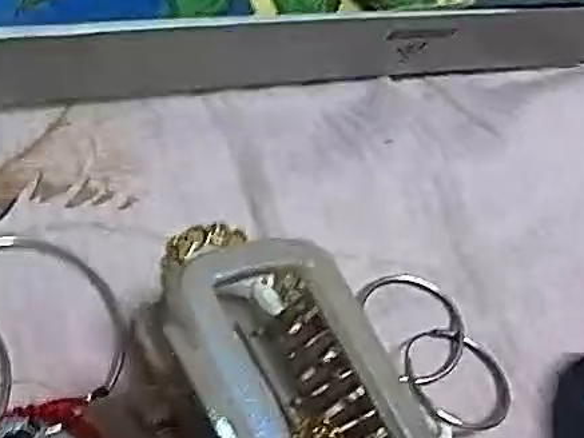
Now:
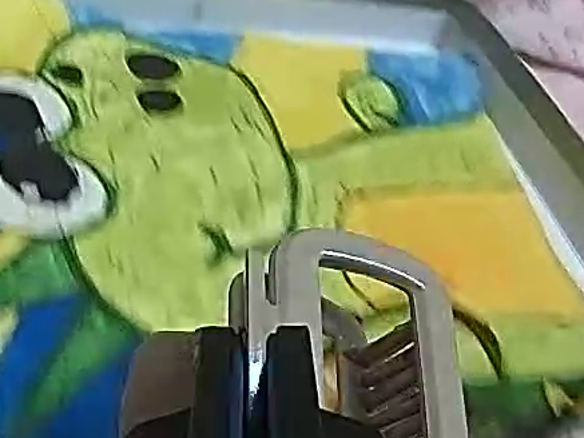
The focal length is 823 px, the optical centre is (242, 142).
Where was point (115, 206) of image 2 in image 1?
out of view
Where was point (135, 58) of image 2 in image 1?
out of view
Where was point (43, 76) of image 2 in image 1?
out of view
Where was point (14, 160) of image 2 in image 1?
out of view
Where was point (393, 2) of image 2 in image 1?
out of view
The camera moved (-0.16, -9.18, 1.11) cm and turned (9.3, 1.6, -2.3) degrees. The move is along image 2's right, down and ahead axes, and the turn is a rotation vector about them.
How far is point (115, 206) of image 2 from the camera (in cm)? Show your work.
Same point in image 1: out of view, so can't triangulate
Depth by eye: about 30.2 cm
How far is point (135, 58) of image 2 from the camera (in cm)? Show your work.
Same point in image 1: out of view, so can't triangulate
Depth by eye: about 36.9 cm
